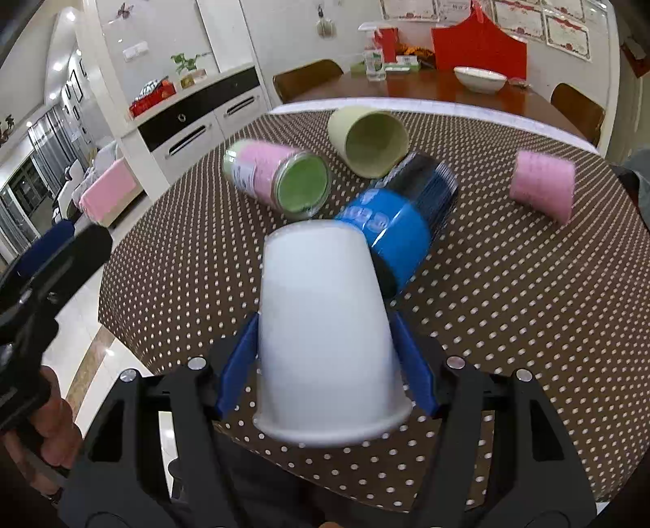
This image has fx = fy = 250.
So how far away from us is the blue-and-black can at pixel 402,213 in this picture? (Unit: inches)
5.7

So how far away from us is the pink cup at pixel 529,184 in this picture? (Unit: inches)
7.0

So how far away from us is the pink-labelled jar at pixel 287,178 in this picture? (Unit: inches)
8.7

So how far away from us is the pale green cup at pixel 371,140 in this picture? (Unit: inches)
10.7

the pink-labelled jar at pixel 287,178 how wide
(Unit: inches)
2.4

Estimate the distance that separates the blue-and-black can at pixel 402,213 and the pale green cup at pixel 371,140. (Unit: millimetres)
165

